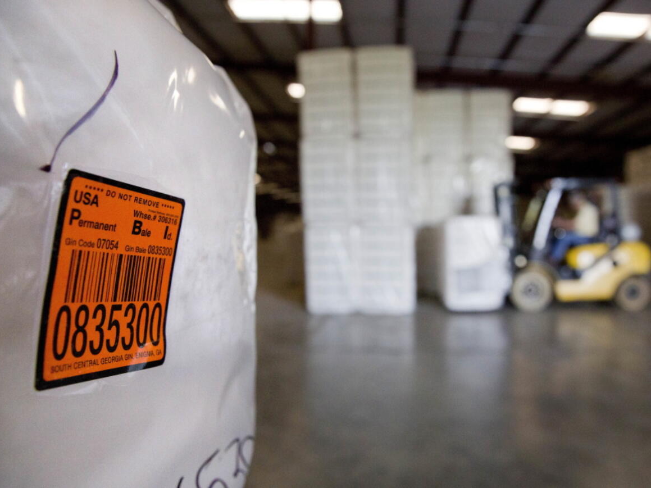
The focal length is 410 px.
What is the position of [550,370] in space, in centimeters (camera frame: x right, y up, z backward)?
(161, -90, -297)

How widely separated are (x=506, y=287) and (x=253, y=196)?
4.91m

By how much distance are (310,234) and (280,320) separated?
112 centimetres

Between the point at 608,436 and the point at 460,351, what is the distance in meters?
1.51

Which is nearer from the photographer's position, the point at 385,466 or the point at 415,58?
the point at 385,466

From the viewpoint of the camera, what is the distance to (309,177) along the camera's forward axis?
5.02 metres

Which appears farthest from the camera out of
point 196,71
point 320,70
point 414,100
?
point 414,100

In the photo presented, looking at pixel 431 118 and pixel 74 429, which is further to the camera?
pixel 431 118

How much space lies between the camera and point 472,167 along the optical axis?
627 cm

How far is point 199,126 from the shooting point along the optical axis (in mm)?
825

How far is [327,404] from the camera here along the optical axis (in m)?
2.36

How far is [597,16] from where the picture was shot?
21.3ft

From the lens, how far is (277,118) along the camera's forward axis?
41.7 feet

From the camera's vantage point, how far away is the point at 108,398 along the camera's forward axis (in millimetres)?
624

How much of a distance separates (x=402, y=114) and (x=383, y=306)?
232cm

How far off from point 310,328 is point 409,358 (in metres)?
1.37

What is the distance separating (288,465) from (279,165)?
60.9ft

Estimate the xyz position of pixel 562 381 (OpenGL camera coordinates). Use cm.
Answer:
(157, -91, -275)

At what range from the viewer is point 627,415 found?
7.26 ft

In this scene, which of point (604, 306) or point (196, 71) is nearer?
point (196, 71)

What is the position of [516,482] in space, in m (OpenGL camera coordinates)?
(0.74, -0.93, -1.61)

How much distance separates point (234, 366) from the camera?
1019 millimetres

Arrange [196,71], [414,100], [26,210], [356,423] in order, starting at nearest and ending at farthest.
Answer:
[26,210], [196,71], [356,423], [414,100]
